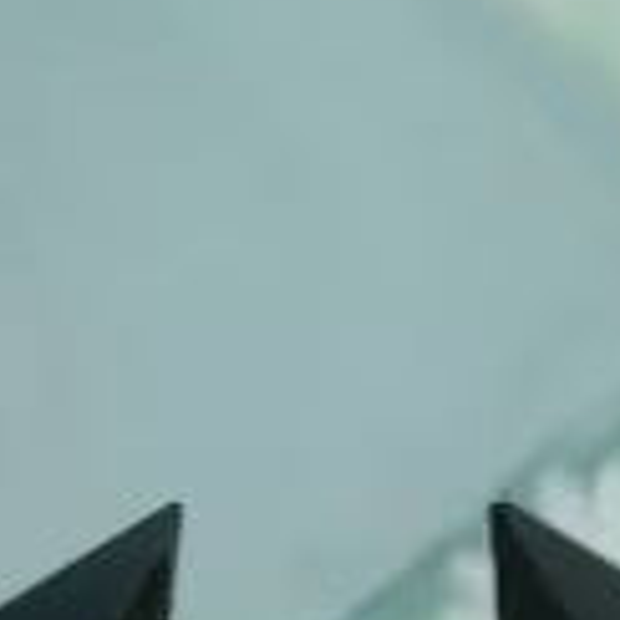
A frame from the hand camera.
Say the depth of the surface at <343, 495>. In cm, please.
It's roughly 36.7cm from the lens.
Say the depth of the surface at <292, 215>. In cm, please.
It's roughly 34.7cm from the lens.
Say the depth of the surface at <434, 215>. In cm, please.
It's roughly 33.6cm from the lens.
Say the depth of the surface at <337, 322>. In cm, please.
It's roughly 35.2cm from the lens.
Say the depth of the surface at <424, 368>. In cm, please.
It's roughly 34.8cm from the lens.
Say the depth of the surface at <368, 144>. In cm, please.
It's roughly 33.6cm from the lens.
